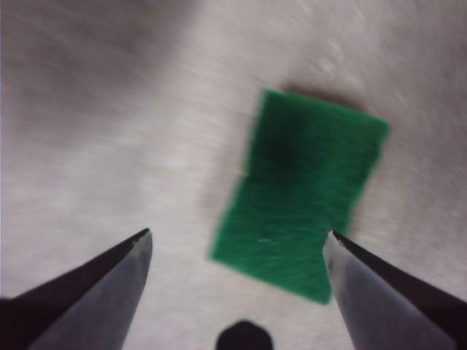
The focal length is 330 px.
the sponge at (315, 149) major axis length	10.1 centimeters.
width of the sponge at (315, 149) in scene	5.9 centimeters.
